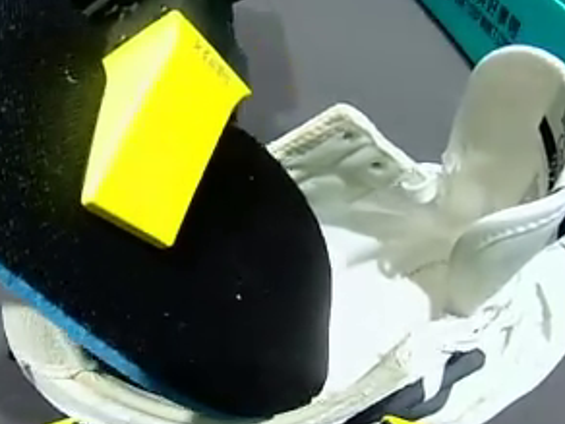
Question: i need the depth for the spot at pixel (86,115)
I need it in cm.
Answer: About 6.6 centimetres

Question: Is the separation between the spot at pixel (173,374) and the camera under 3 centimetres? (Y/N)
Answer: N

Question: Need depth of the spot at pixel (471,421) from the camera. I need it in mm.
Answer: About 157 millimetres

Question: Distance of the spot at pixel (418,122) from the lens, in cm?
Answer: About 33.9 centimetres

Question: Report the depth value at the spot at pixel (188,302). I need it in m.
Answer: About 0.077 metres

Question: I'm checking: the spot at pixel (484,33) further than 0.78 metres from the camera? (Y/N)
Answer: N

